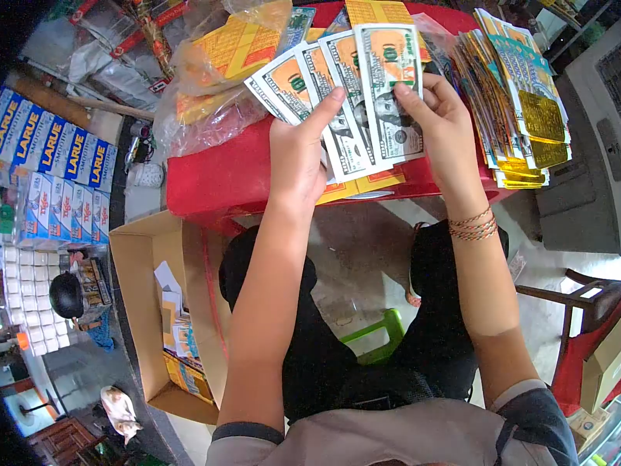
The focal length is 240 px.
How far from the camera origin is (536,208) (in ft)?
2.049

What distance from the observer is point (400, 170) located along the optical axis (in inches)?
11.00

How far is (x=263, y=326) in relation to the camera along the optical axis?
0.250m

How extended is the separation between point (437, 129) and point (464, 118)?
0.127ft

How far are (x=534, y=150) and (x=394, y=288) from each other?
621mm

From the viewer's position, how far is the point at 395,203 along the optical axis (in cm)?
74.0

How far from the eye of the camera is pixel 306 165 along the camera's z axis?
208 mm

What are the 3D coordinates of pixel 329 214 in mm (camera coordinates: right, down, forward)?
(61, -61, 792)

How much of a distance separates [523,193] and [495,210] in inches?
6.50

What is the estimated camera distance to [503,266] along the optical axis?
0.669ft

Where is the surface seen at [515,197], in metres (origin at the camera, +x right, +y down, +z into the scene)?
(0.781, -0.146, 0.663)

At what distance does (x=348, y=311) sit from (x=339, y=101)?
2.240 feet

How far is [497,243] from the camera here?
0.664 ft

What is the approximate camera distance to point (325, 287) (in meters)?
0.776

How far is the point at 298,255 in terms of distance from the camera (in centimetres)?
25.5

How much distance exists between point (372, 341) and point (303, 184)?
0.700 meters

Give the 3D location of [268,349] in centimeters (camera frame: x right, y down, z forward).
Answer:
(-5.1, 13.4, 25.1)
